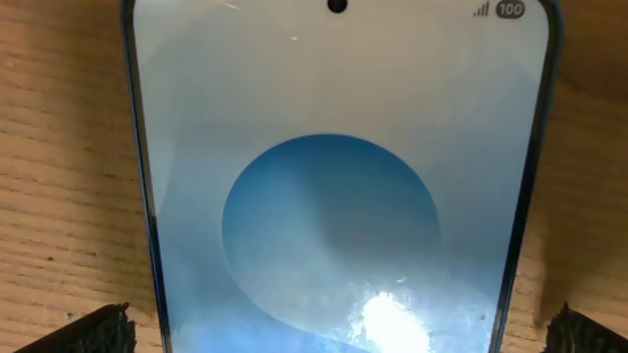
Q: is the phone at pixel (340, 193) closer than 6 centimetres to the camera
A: no
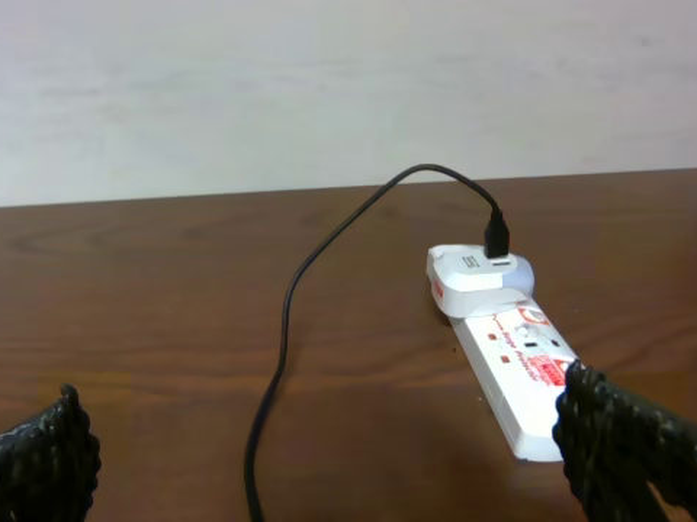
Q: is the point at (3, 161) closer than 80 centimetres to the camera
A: yes
